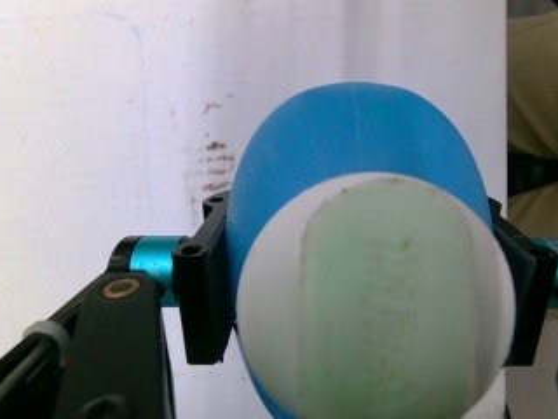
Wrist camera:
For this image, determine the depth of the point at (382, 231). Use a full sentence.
The point at (382, 231) has a depth from the camera of 6.1 cm.
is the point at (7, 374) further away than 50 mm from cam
yep
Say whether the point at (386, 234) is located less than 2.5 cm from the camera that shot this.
nope
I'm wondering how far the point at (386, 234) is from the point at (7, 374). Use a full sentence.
Taking depth into account, the point at (7, 374) and the point at (386, 234) are 6.7 cm apart.
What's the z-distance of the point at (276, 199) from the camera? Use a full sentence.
Measured from the camera, the point at (276, 199) is 7.9 cm away.
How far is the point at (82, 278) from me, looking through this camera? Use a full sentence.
The point at (82, 278) is at a depth of 35.6 cm.
